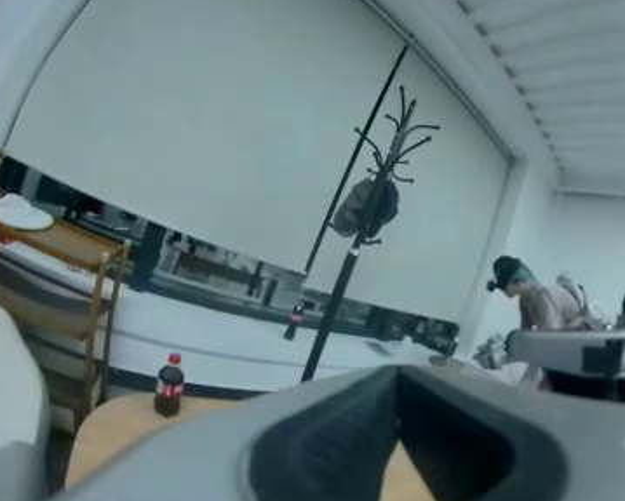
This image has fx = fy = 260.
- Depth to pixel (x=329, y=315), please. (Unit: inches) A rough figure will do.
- 43 inches
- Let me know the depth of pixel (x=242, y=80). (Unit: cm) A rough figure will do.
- 126 centimeters
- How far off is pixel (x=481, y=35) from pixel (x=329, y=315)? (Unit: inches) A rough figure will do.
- 91 inches
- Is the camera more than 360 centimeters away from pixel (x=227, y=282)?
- nope
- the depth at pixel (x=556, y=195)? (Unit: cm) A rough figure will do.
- 241 centimeters
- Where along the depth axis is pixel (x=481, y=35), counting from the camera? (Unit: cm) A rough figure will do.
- 137 centimeters
